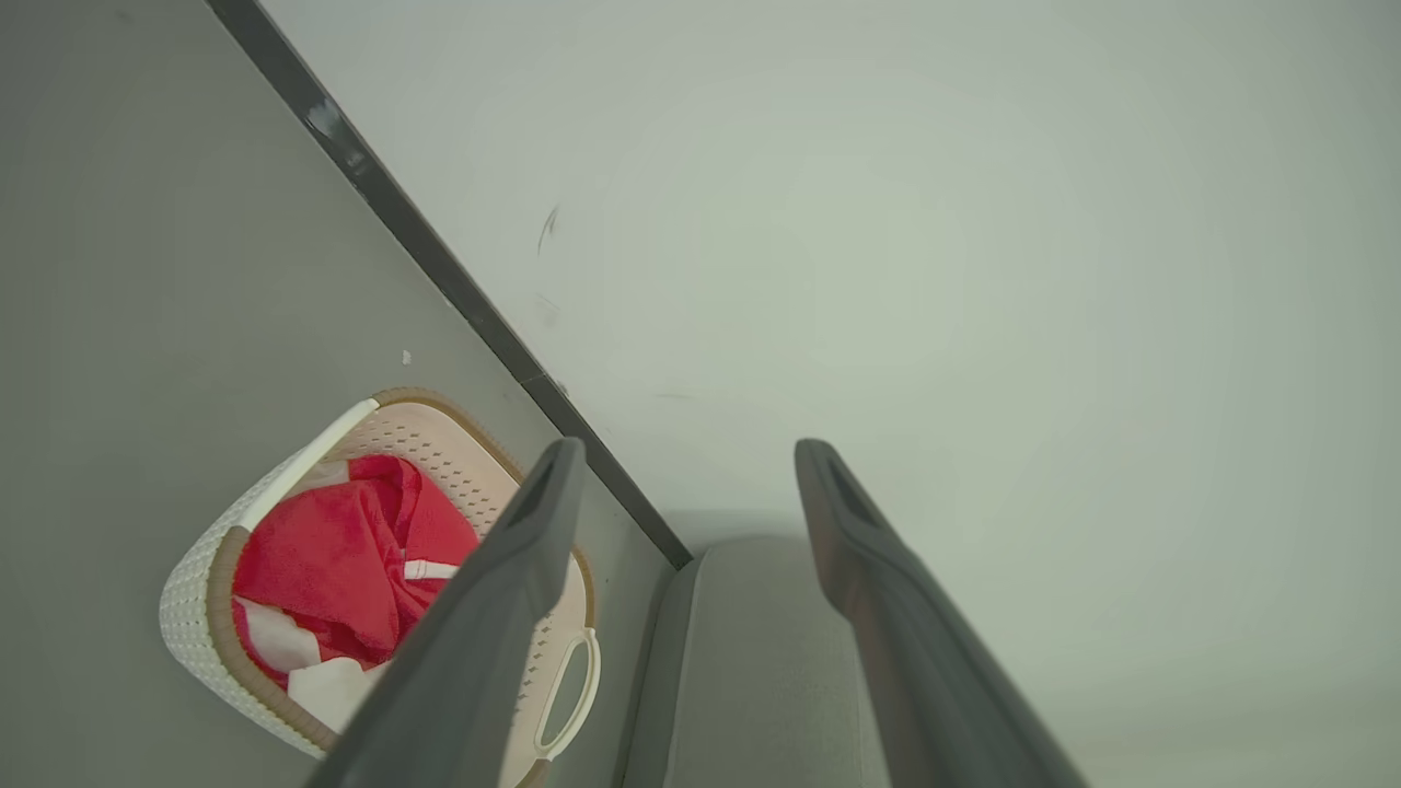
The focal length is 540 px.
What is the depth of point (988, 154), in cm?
47.4
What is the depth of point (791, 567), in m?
0.721
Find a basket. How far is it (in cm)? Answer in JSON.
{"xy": [406, 423], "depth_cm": 42.4}
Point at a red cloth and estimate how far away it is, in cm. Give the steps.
Position in the image: (337, 537)
Endpoints: (298, 624), (418, 470)
Size in the image = √((418 − 298)² + (624 − 470)²) = 195 px
Physical size ≈ 13.4 cm
Depth = focal length × physical size / size in the image = 540 × 13.4 / 195 = 37.1 cm
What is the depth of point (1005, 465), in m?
0.684
